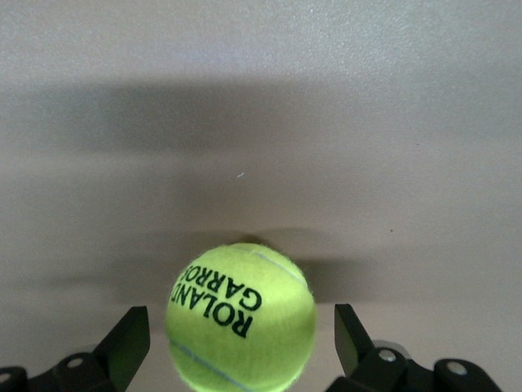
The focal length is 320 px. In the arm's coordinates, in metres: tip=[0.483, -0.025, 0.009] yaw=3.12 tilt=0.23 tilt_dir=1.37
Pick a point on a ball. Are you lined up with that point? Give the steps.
Ball: at (241, 327)
Going straight down, the gripper lands at: (244, 292)
Offset right in the image ~ 0.004 m
Offset up in the image ~ 0.029 m (measured in the arm's xy plane; from this camera angle, the point appears below the landing spot)
Image right, in the arm's axes = (cos(yaw), sin(yaw)) = (cos(3.12), sin(3.12)) = (-1.000, 0.022)
Image up, in the arm's axes = (-sin(yaw), cos(yaw)) = (-0.022, -1.000)
Move = offset right * image right + offset up * image up = 0.004 * (-1.000, 0.022) + 0.029 * (-0.022, -1.000) = (-0.005, -0.029) m
New position = tip + move = (0.483, -0.025) + (-0.005, -0.029) = (0.478, -0.054) m
Distance to move = sqrt((-0.005)**2 + (-0.029)**2) = 0.029 m
Lined up (within 0.02 m)? 0.029 >= 0.02, so no
